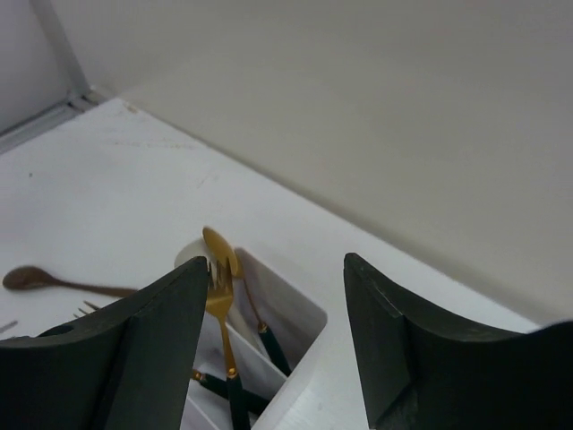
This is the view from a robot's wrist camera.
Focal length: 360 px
distance camera to the point at (6, 332):
14.3 in
the point at (220, 24) to the point at (312, 288) dist:
12.4 in
depth to the point at (312, 288):
15.9 in
range to the point at (526, 84):
10.1 in
which nearer the point at (220, 24) or the point at (25, 114):
The point at (220, 24)
